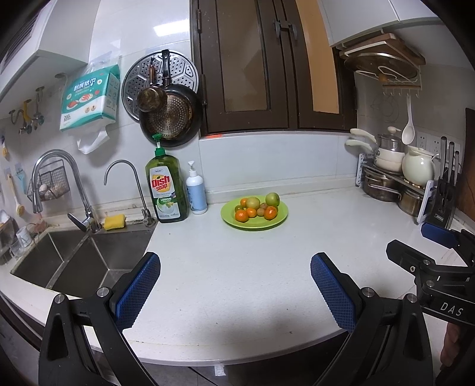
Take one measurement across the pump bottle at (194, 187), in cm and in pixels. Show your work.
Actual size ≈ 6.1 cm
Edge pixels: (186, 189), (204, 186)
Size in pixels = sqrt((204 - 186)^2 + (189 - 186)^2) = 18 px
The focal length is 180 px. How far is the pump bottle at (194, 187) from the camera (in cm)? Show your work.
Distance = focal length * actual size / size in pixels = 180 * 6.1 / 18 = 61.0 cm
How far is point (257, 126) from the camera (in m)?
0.688
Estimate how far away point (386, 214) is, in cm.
50.7
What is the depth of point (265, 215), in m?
0.551
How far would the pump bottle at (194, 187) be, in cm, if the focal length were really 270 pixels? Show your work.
Distance = focal length * actual size / size in pixels = 270 * 6.1 / 18 = 91.5 cm
